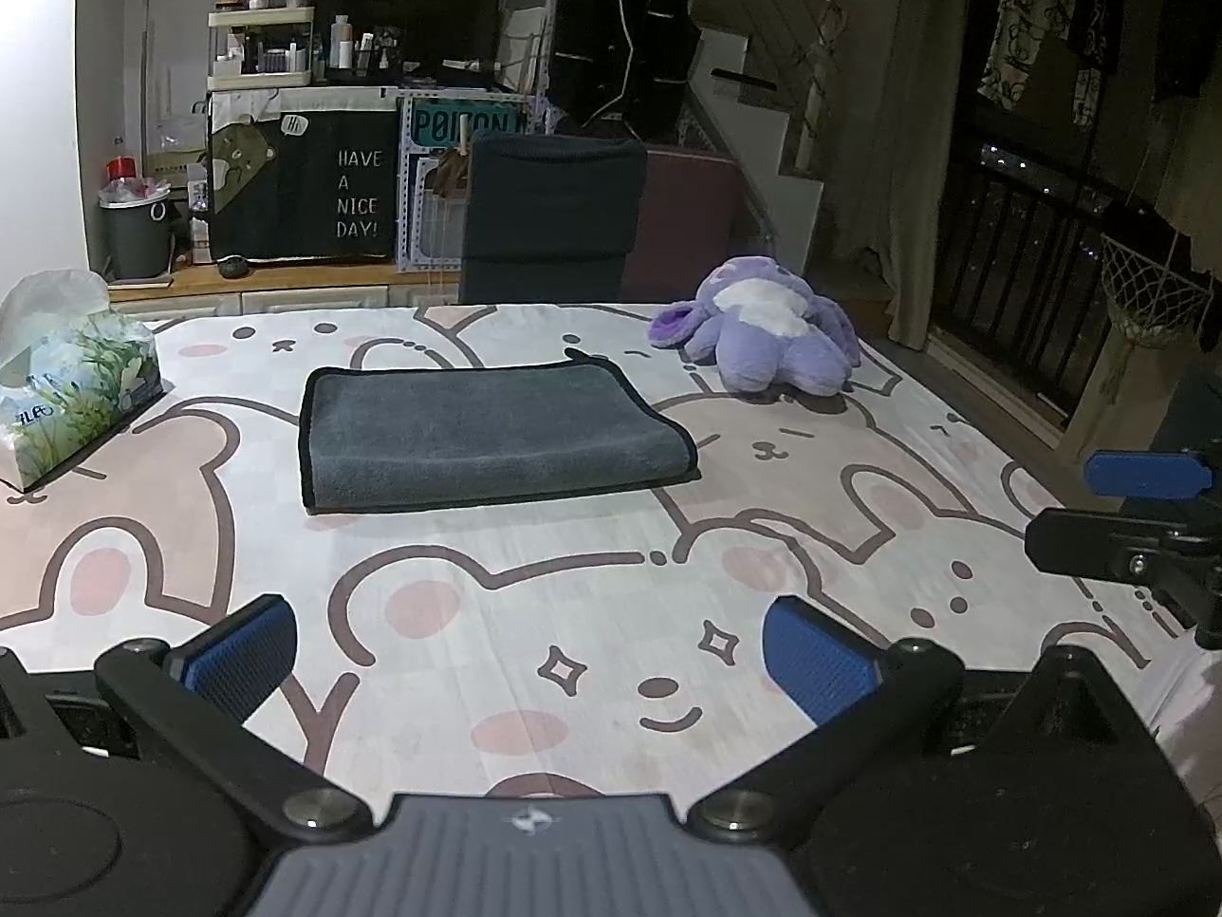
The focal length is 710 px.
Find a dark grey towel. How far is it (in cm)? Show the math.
Pixel: (386, 439)
Endpoints: (298, 442), (676, 424)
Size in pixels = sqrt((676 - 298)**2 + (442 - 424)**2) = 378 px
Physical size ~ 29.9 cm
Distance = focal length * physical size / size in pixels = 710 * 29.9 / 378 = 56.2 cm
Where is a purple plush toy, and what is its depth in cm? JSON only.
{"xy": [755, 320], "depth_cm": 69.7}
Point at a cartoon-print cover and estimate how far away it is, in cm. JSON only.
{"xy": [570, 645], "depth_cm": 40.2}
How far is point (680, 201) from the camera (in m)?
2.076
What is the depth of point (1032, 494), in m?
0.590
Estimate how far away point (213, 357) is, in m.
0.646
